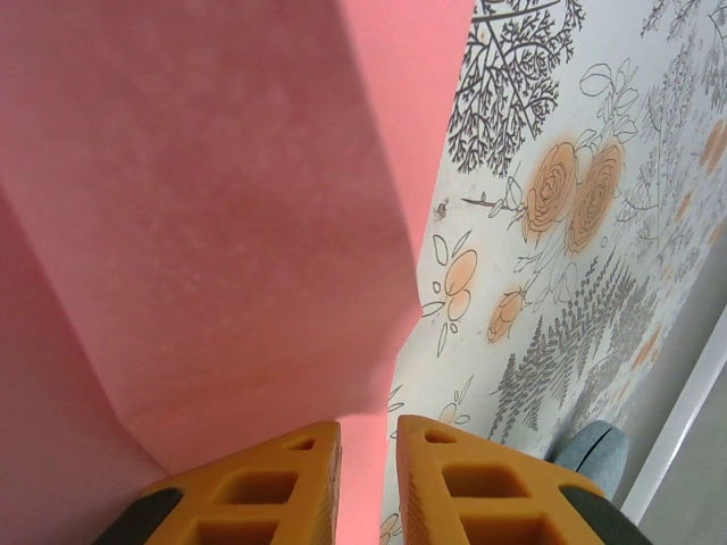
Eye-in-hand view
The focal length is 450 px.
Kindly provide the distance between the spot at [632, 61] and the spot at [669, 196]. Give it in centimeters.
14.2 cm
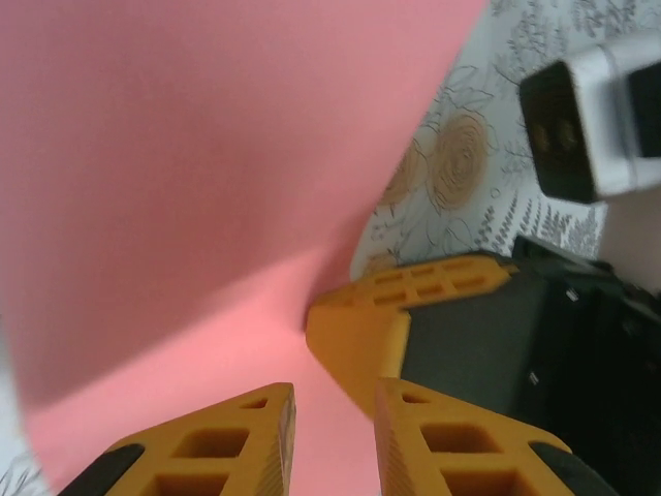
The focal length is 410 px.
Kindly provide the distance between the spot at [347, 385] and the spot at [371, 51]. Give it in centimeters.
10.0 cm
